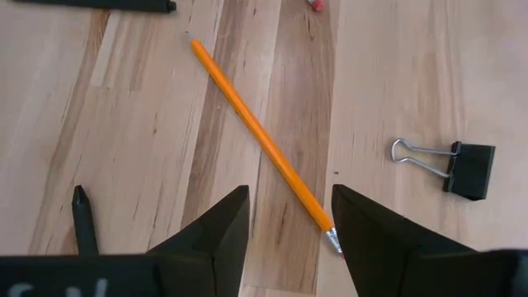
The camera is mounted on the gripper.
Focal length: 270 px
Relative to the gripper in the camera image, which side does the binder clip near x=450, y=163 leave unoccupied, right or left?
Left.
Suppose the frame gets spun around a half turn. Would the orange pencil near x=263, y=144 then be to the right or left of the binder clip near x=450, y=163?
Right.
